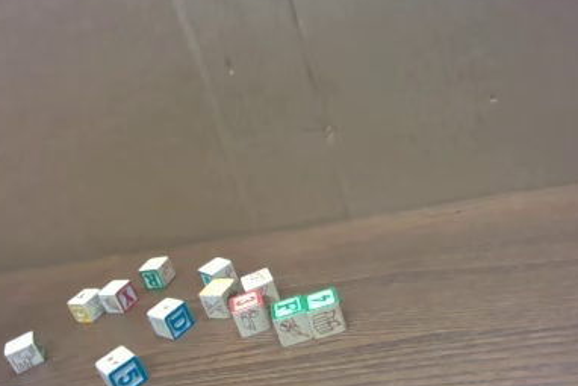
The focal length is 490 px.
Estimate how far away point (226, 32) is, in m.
0.590
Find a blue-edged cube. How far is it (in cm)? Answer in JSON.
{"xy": [120, 368], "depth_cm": 44.0}
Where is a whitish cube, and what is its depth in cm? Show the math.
Position in the image: (291, 323)
Opposite edges: (286, 300), (298, 343)
Span in pixels = √((298 - 286)² + (343 - 300)²) = 45 px
True span ≈ 3.9 cm
Depth = focal length × true span / span in pixels = 490 × 3.9 / 45 = 42.5 cm
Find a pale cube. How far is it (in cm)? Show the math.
Position in the image: (247, 306)
Opposite edges: (243, 294), (258, 332)
Span in pixels = √((258 - 243)² + (332 - 294)²) = 41 px
True span ≈ 3.9 cm
Depth = focal length × true span / span in pixels = 490 × 3.9 / 41 = 46.6 cm
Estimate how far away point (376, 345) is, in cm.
40.4
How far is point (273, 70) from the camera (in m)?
0.595
